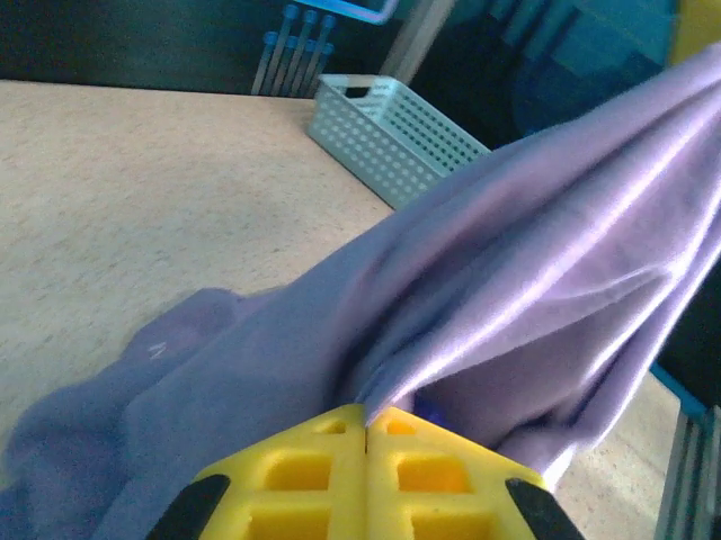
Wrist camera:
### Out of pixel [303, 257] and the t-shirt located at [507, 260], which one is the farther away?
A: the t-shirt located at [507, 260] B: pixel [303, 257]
B

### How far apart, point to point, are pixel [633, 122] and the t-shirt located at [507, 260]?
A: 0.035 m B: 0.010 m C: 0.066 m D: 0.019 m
A

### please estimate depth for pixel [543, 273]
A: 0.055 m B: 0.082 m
B

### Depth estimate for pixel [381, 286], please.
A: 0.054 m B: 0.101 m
B

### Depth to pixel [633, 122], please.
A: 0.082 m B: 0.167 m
A

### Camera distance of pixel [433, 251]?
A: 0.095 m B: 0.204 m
A

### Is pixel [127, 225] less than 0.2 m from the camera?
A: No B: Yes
A

